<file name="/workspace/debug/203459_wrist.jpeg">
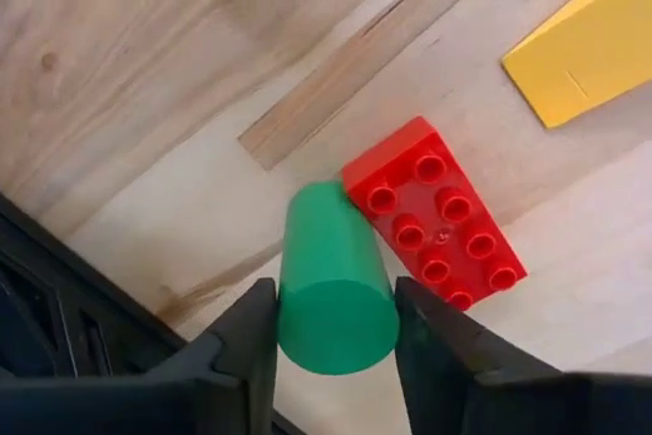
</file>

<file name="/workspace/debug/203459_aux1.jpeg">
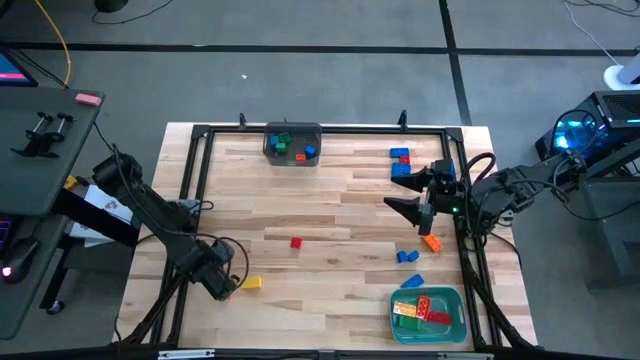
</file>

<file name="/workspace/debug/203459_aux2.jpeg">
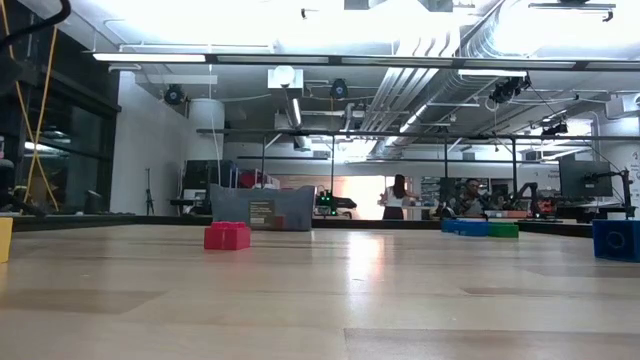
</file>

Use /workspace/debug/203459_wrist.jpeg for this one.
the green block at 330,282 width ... 2.5 centimeters.
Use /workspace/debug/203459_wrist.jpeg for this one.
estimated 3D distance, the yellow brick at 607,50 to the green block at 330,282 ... 10.2 centimeters.
